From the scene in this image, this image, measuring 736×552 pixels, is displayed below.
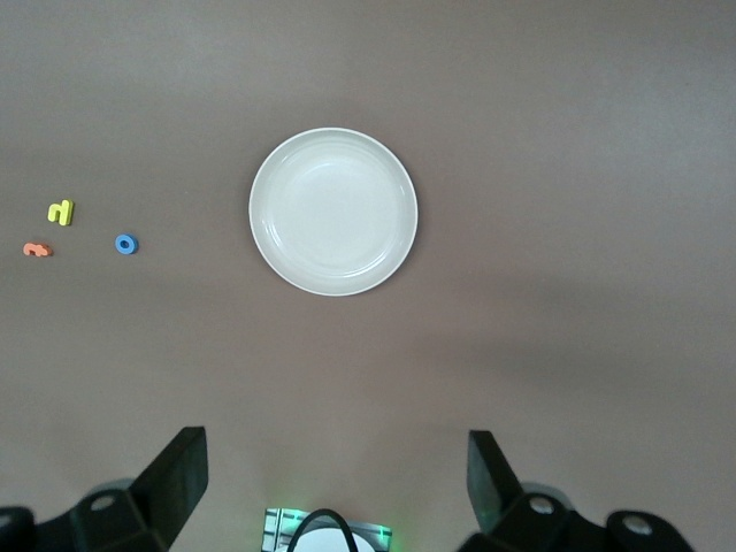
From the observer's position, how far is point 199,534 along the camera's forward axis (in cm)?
70.0

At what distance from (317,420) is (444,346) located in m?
0.209

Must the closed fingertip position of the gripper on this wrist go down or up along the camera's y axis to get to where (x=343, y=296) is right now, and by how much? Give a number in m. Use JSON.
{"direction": "up", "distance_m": 0.036}

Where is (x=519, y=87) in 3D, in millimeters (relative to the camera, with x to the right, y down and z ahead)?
(168, -215, 501)

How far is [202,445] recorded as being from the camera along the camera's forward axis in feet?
0.482

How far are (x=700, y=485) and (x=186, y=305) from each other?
2.516 ft

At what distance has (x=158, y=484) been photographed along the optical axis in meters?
0.116

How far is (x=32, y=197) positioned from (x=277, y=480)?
51.0cm

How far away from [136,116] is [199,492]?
518 mm

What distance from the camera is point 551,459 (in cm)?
63.3

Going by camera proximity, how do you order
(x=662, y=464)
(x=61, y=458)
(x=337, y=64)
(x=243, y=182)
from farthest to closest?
(x=61, y=458)
(x=662, y=464)
(x=243, y=182)
(x=337, y=64)

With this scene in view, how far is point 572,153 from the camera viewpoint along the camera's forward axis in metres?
0.518

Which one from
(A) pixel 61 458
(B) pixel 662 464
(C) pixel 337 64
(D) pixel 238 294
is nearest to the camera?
(C) pixel 337 64

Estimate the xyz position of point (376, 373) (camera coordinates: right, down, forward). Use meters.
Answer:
(0.008, 0.130, 0.607)

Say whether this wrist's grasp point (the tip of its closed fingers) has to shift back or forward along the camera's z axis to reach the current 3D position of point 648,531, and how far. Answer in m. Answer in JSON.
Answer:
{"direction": "back", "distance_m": 0.072}

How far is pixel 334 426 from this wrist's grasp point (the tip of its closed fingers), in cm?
49.6

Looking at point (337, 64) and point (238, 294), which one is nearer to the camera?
point (337, 64)

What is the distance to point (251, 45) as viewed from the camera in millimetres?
501

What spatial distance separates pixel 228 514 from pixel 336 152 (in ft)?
1.873

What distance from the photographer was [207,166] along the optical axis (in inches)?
21.27

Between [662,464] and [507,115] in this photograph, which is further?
[662,464]

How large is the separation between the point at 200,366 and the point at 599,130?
59.0 centimetres

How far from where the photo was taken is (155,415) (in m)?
0.643

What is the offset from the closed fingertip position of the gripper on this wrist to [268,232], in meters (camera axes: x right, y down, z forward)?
(-0.115, -0.115, 0.383)

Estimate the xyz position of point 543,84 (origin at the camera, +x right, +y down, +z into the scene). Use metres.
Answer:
(0.195, -0.218, 0.499)

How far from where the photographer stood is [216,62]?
0.507m

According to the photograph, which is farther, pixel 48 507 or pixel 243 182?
pixel 48 507
